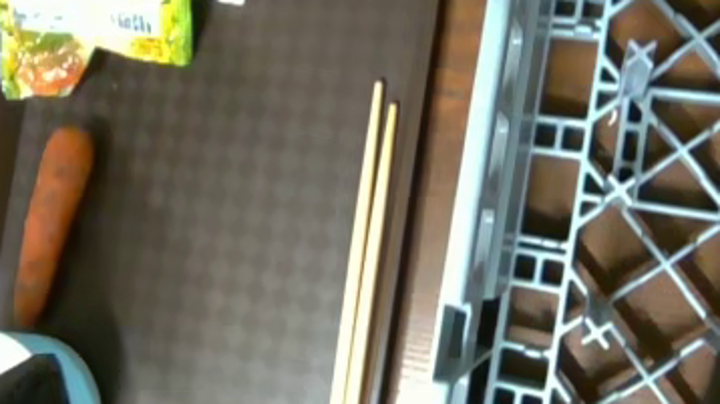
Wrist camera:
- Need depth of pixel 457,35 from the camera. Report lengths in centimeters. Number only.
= 35
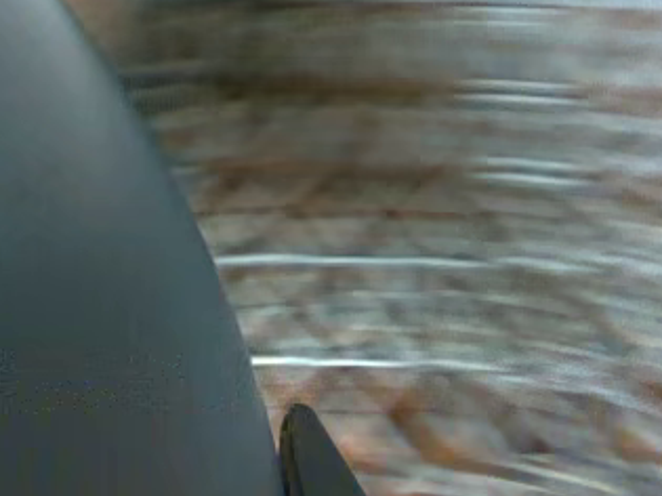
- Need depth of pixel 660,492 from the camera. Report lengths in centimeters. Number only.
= 38
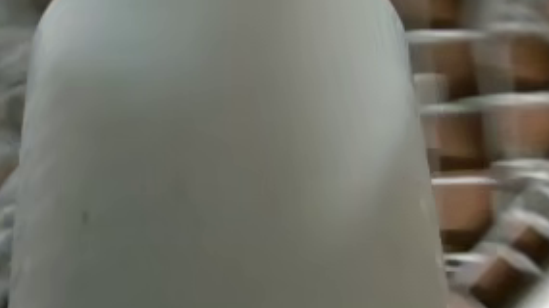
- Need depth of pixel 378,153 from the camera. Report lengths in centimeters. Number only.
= 9
